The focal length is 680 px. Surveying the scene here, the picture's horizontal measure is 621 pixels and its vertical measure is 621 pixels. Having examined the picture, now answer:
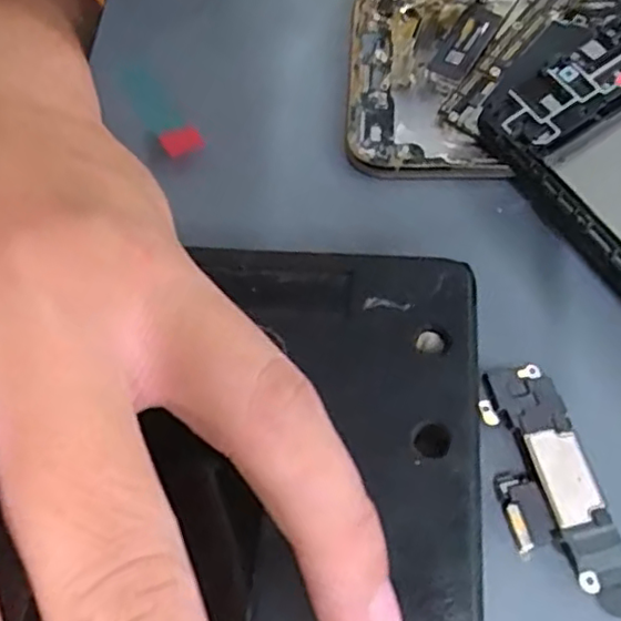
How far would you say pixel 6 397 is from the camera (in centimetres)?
9.7

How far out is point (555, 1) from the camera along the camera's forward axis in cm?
18.4

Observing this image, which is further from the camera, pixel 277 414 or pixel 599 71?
pixel 599 71

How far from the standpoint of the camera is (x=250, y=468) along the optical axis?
109mm

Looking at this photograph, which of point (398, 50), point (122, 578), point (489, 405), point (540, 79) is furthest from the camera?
point (398, 50)

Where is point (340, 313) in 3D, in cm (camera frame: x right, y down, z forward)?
(0.7, 0.0, 14.9)

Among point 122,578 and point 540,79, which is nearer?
point 122,578

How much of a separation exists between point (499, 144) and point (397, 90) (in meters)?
0.038

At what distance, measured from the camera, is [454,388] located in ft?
0.457

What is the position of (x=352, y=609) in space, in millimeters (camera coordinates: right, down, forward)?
(7, 46, 115)

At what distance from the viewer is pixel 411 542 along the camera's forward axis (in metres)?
0.130

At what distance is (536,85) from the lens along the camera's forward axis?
0.169 metres

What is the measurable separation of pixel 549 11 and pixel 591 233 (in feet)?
0.241

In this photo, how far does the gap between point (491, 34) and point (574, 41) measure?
2.5 cm

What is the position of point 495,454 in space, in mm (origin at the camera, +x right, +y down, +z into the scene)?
(39, 29, 147)

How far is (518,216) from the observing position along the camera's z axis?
172 millimetres

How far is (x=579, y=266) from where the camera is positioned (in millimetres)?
163

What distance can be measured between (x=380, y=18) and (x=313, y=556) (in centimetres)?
15.4

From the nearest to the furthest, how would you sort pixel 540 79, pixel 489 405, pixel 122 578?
pixel 122 578
pixel 489 405
pixel 540 79

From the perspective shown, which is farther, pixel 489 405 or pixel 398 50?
pixel 398 50

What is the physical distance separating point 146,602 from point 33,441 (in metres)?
0.026

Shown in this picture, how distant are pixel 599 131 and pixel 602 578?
0.098 m

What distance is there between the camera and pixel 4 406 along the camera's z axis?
97 mm
